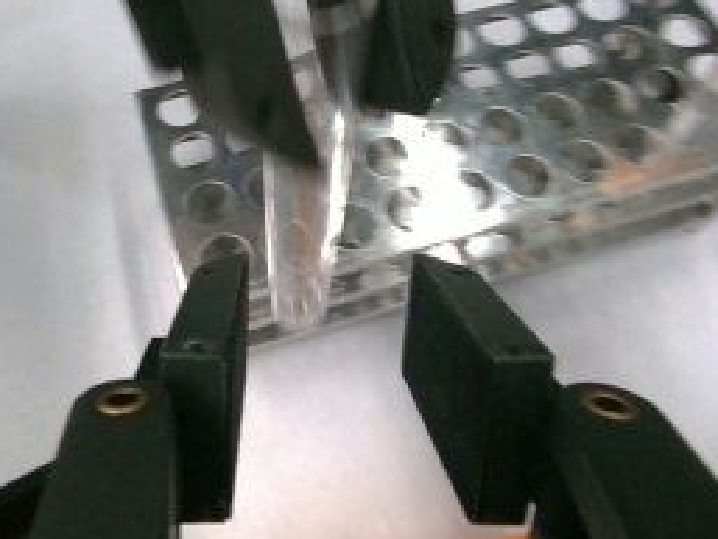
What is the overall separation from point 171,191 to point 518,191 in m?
0.130

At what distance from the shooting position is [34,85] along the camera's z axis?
32.5cm

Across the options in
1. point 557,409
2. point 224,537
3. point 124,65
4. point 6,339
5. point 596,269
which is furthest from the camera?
point 124,65

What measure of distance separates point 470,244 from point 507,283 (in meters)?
0.051

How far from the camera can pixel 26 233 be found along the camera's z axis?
288 millimetres

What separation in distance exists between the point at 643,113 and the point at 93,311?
25.0 cm

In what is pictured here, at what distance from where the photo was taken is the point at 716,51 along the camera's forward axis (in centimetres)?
26.9

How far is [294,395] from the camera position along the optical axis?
268mm

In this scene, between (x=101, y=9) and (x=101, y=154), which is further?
(x=101, y=9)

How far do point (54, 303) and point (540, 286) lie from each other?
231 millimetres

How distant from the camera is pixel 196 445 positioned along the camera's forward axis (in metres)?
0.073

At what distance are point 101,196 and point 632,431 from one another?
0.287 metres

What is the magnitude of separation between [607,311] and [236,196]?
18.1cm

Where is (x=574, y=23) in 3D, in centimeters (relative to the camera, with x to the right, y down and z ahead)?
(9.1, -10.5, 27.3)

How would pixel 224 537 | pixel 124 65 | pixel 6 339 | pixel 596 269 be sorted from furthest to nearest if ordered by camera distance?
pixel 124 65
pixel 596 269
pixel 6 339
pixel 224 537

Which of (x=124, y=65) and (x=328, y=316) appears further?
(x=124, y=65)

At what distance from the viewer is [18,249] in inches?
11.16

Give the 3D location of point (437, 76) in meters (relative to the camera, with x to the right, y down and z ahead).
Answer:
(0.010, -0.025, 0.081)

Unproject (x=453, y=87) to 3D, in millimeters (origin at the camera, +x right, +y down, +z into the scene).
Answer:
(37, -74, 252)

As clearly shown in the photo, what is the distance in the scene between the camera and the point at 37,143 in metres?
0.310

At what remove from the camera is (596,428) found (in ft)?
0.227

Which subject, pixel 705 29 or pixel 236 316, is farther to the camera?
pixel 705 29

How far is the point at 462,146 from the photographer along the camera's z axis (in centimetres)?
24.1
